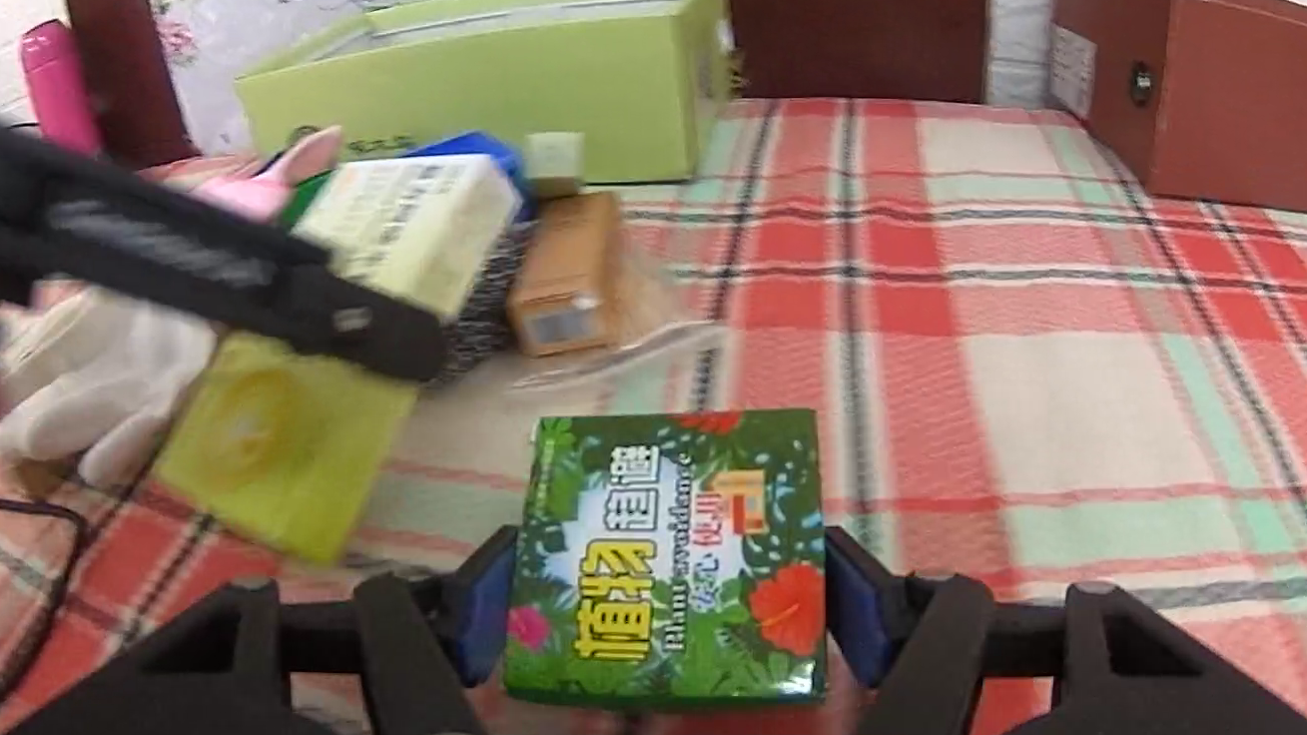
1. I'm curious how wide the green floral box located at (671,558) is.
about 0.053 meters
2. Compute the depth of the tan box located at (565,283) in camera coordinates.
about 0.255 meters
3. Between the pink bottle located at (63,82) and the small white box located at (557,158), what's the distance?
about 0.623 meters
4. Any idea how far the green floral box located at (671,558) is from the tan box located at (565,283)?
about 0.150 meters
